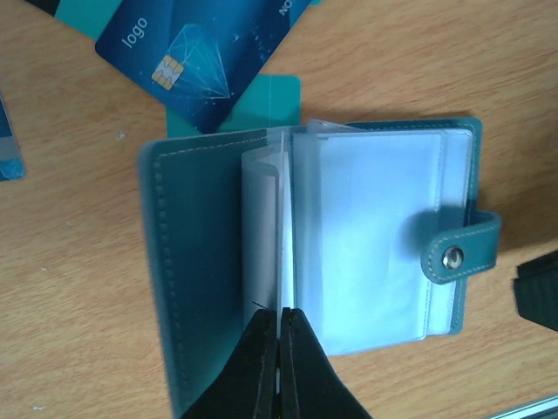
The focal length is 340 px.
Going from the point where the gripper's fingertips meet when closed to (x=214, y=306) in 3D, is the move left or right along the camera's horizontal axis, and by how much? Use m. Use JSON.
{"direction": "left", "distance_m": 0.020}

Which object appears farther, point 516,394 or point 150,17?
point 516,394

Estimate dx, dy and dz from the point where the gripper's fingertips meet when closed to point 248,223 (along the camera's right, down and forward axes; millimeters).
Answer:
(-10, -28, 13)

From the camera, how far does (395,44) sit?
13.6 centimetres

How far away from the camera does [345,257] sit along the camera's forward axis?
0.445ft

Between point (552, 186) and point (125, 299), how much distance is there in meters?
0.20

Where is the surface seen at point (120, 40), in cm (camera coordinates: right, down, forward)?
(-5.8, -6.2, 12.7)

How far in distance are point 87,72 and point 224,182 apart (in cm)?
7.4

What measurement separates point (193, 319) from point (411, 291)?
95 millimetres

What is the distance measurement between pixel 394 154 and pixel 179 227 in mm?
85

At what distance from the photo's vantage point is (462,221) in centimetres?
14.3

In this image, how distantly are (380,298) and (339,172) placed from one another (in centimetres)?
5.7

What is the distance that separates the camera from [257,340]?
0.07 m

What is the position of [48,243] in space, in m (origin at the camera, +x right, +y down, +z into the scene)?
(-0.097, 0.016, 0.144)

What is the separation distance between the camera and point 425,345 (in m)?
0.17

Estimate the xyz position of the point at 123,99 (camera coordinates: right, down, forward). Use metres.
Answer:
(-0.060, -0.042, 0.133)

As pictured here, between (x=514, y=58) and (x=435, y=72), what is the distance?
1.36 inches

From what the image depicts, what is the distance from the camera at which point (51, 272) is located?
14.7 centimetres

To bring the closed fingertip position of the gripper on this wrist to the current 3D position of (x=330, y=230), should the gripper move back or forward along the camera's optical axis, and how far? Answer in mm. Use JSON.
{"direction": "forward", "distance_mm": 37}

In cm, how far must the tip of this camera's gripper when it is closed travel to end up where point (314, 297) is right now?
4.5

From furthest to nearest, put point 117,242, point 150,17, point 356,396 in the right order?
point 356,396 → point 117,242 → point 150,17

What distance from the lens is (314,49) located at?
0.440 ft

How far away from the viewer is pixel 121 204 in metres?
0.14

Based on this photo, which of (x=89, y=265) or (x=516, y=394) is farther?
(x=516, y=394)

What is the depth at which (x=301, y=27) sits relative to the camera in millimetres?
132

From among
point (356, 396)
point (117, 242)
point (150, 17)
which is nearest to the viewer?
point (150, 17)

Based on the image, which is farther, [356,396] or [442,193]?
[356,396]
